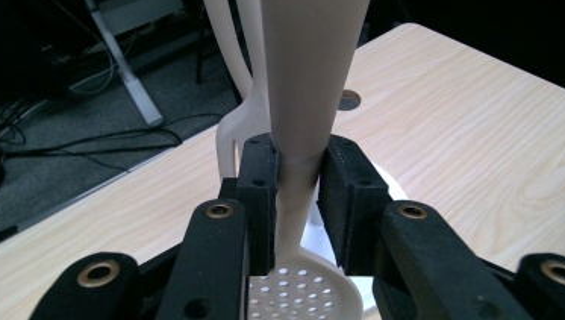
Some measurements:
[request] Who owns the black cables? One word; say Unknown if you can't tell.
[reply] Unknown
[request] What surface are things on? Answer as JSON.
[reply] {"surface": "light wood-look tabletop"}
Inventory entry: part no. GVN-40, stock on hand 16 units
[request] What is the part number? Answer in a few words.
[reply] GVN-40
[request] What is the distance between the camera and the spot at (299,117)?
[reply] 0.09 m
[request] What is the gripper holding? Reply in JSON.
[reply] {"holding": "beige utensil with a perforated head"}
